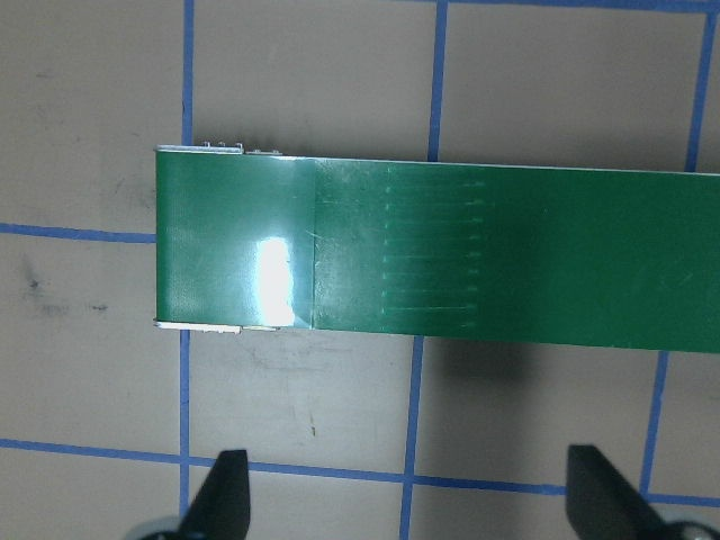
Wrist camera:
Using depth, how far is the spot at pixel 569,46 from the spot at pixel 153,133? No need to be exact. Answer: The estimated distance from the spot at pixel 153,133 to the spot at pixel 569,46 is 41cm.
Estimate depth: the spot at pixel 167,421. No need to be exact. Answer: The spot at pixel 167,421 is at a depth of 55cm.
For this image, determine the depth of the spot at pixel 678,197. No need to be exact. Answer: From where the picture was taken, the spot at pixel 678,197 is about 42cm away.
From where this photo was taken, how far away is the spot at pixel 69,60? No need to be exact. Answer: The estimated depth of the spot at pixel 69,60 from the camera is 51cm.
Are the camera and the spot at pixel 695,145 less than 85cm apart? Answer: Yes
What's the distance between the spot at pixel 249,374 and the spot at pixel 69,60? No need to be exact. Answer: The distance of the spot at pixel 249,374 from the spot at pixel 69,60 is about 36cm.
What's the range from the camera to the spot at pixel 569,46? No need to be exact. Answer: The depth at the spot at pixel 569,46 is 48cm.
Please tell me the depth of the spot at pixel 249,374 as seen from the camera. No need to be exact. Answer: From the viewpoint of this photo, the spot at pixel 249,374 is 54cm away.
